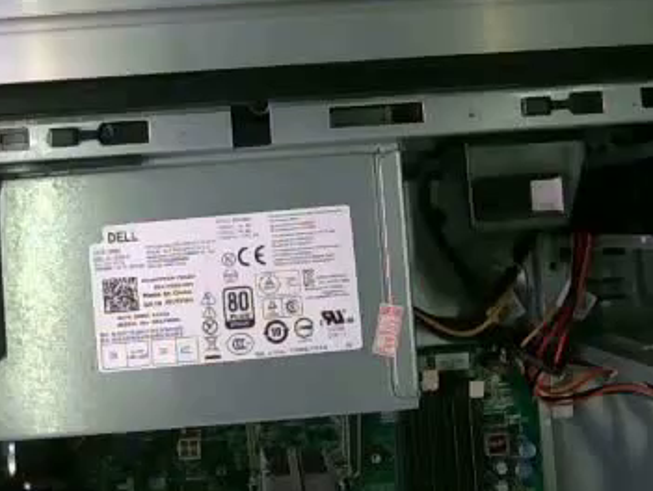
closer one (the spot at pixel 510,211, the spot at pixel 425,266)	The spot at pixel 510,211
farther item, the spot at pixel 570,64 vs the spot at pixel 518,341	The spot at pixel 518,341
deeper object, the spot at pixel 596,160 vs the spot at pixel 278,369	The spot at pixel 596,160
the spot at pixel 359,162 distance to camera	21.9 centimeters
the spot at pixel 596,160 to the spot at pixel 359,162 dist	15.6 centimeters
